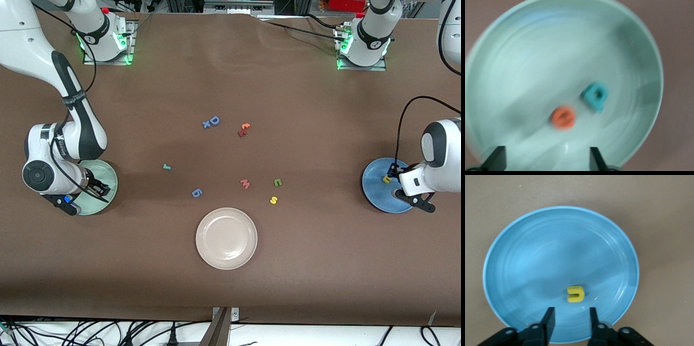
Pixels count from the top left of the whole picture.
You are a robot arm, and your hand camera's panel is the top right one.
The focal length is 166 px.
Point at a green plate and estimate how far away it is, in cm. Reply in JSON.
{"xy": [507, 53], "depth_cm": 14.9}
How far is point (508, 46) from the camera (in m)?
0.146
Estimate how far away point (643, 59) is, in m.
0.171
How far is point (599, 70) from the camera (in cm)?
17.6
